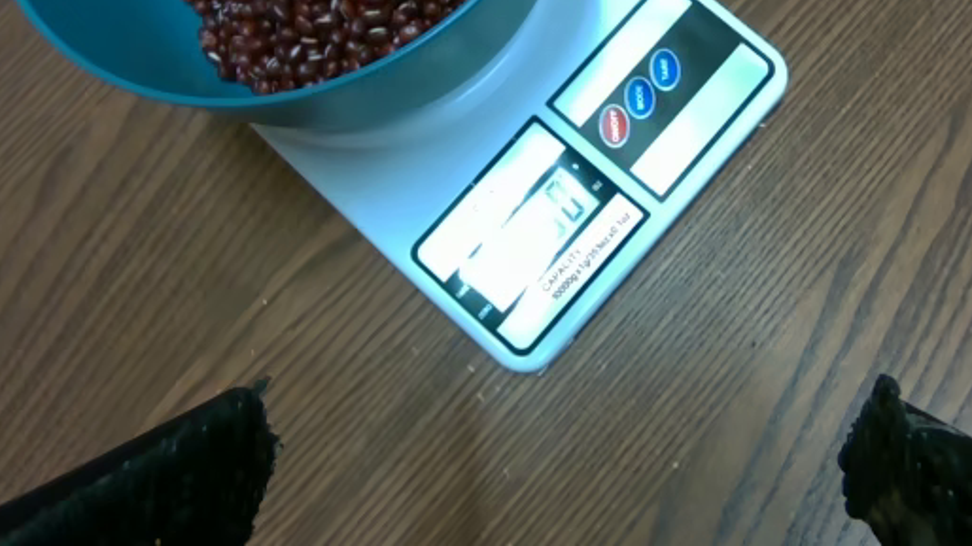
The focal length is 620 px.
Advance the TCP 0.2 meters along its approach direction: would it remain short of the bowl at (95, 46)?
No

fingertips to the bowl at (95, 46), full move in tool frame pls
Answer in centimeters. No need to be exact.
Left 13 centimeters, up 4 centimeters and forward 10 centimeters

